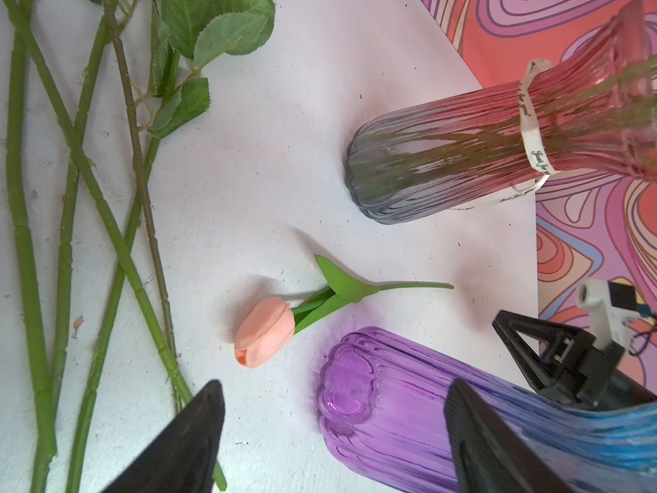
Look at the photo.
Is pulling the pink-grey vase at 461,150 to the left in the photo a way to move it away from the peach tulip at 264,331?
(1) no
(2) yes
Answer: 1
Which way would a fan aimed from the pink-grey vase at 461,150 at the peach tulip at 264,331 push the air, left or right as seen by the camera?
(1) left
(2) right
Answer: 1
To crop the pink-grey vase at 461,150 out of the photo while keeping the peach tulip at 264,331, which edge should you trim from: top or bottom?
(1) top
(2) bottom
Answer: 1
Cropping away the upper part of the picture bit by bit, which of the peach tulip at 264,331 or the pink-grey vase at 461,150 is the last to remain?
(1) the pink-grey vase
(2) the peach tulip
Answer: 2
